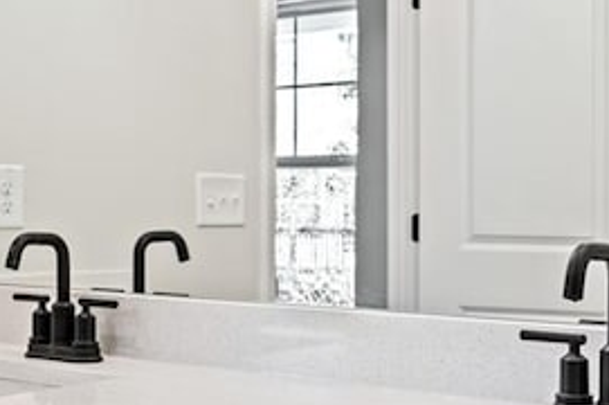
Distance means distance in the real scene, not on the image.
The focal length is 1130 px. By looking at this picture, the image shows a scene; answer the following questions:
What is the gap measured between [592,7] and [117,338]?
0.94 meters

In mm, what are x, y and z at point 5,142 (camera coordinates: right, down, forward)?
(-563, -112, 2137)

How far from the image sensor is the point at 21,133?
2.13m

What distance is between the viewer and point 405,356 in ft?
5.01

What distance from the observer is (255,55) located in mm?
1714

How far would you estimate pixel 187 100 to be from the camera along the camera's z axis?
1860mm

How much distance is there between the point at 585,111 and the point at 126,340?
0.86m

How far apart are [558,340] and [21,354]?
97 cm

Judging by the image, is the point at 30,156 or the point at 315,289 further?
the point at 30,156

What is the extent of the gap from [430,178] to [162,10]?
645 millimetres

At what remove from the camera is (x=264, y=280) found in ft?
5.60

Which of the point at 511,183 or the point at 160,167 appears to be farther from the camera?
the point at 160,167

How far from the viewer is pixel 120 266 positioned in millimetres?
1931

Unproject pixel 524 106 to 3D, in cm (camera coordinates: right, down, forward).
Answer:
(28, -12, 144)

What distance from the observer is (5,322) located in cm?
202

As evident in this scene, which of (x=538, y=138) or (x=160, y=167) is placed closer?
(x=538, y=138)

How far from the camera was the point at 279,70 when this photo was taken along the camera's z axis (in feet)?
5.47

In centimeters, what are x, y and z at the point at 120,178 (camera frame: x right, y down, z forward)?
(-32, -4, 199)

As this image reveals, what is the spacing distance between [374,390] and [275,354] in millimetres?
209

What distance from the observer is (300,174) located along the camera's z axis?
64.6 inches

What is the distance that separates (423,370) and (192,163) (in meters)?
0.57
